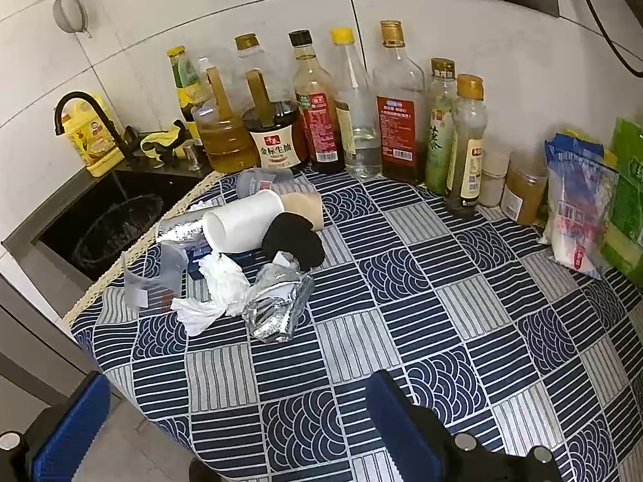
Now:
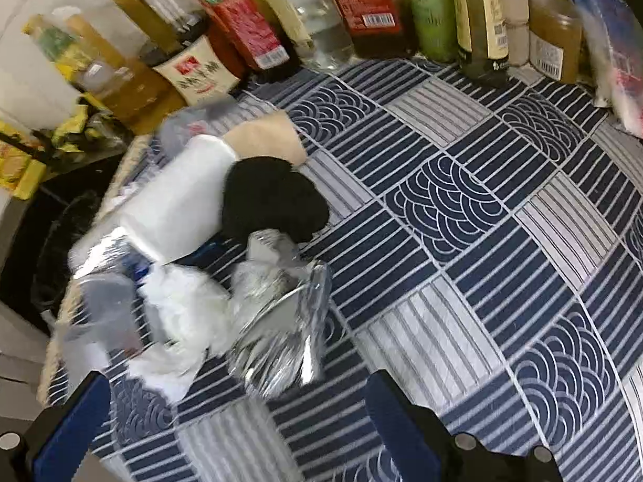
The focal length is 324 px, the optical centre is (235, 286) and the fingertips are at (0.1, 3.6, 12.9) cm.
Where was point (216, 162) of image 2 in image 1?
[272, 208]
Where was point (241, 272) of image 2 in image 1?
[265, 268]
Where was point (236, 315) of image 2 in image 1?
[254, 290]
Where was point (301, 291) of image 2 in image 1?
[296, 284]
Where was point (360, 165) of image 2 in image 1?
[353, 241]
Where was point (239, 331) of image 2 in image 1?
[256, 294]
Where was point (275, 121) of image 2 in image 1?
[312, 198]
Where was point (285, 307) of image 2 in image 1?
[285, 288]
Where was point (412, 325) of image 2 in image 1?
[350, 329]
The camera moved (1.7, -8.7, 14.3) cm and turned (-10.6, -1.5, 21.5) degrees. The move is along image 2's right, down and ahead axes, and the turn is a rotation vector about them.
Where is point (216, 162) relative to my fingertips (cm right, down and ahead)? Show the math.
In image 1: (272, 208)
Lens distortion: too large to triangulate
Depth by eye ≈ 22.5 cm
Right of the camera ≈ -1.4 cm
Down from the camera ≈ -9.1 cm
Offset = (right, down, depth) - fingertips = (-1.4, -9.1, 22.5) - (0.1, 3.6, 12.9) = (-1.5, -12.7, 9.6) cm
Is that point where the fingertips would close? no
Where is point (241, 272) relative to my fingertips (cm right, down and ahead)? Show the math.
In image 1: (265, 268)
Lens distortion: small
Corrected for the turn = (265, 268) rotated by (10.6, 1.5, -21.5) degrees = (254, 196)
Disparity in y = 196 - 272 = -76 px
Pixels from centre = 196 - 286 = -90 px
Depth = (focal length · move down - pixels from centre · move ahead) / disparity = (324 · (-8.7) - (-90) · 14.3) / (-76) = (-2818.8 - (-1287)) / (-76) = -1531.8 / (-76) = 20.2 cm
Right of the camera = (x - centre x) · depth / focal length = (241 - 235) · 20.2 / 324 = 0.4 cm
Down from the camera = (y - centre y) · depth / focal length = (272 - 286) · 20.2 / 324 = -0.9 cm
Offset = (right, down, depth) - fingertips = (0.4, -0.9, 20.2) - (0.1, 3.6, 12.9) = (0.3, -4.5, 7.3) cm
Is that point where the fingertips would close? no
